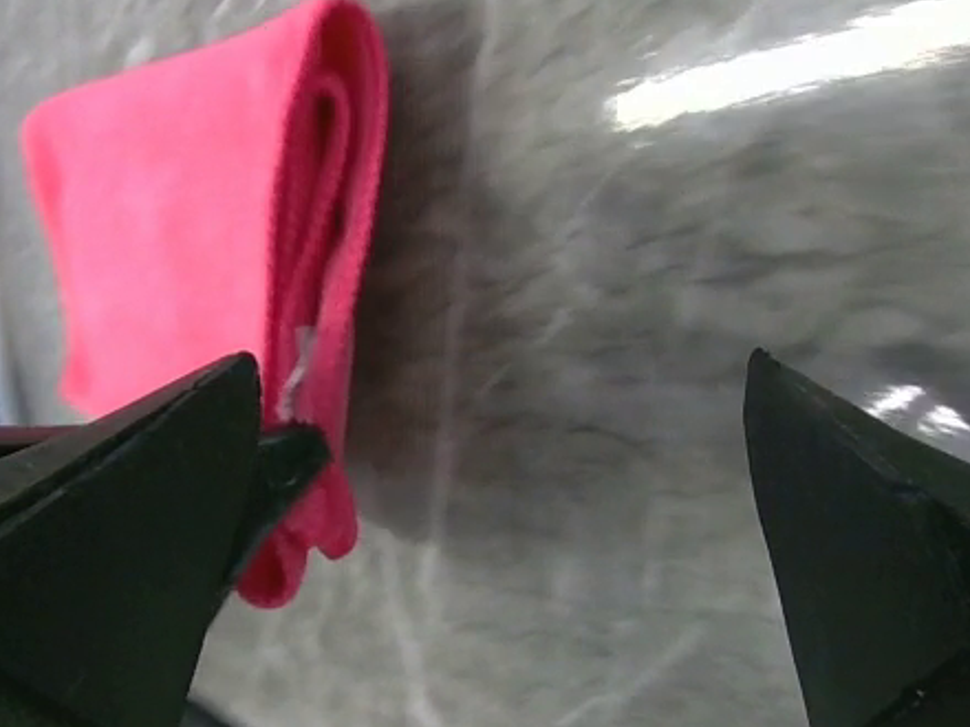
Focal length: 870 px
whats the distance to the pink towel near column 206, row 179 from the gripper fingers 19.2 cm
